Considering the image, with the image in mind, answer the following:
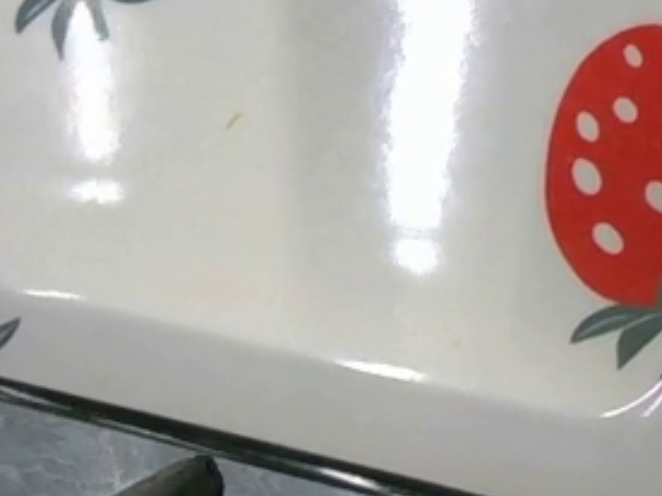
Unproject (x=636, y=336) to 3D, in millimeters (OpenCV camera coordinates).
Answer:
(58, 17, 190)

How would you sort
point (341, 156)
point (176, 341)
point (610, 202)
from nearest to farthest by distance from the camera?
point (610, 202) → point (341, 156) → point (176, 341)

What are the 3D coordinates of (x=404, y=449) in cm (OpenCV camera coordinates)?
(1.5, 4.2, 21.4)

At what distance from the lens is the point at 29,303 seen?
0.838 ft

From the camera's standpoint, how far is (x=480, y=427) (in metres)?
0.209

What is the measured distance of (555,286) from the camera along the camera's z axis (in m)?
0.194

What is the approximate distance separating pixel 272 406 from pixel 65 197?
0.207 ft

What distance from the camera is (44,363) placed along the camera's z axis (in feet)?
0.826

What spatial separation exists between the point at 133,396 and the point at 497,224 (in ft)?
0.315

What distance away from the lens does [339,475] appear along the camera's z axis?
218 millimetres

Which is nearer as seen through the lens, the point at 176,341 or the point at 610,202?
the point at 610,202

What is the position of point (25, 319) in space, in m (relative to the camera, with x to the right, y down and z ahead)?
(-0.069, 0.017, 0.255)

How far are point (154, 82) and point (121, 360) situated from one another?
0.214ft

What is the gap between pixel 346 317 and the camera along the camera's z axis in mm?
218

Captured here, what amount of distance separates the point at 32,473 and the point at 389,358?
0.119 meters

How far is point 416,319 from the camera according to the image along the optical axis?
8.31 inches

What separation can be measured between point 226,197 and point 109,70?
0.109 feet

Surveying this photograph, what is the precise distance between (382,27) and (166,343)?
0.091m

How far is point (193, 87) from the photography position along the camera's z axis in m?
0.214

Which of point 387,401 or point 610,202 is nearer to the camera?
point 610,202

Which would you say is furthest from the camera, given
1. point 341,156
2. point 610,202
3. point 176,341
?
point 176,341

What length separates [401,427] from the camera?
0.707ft
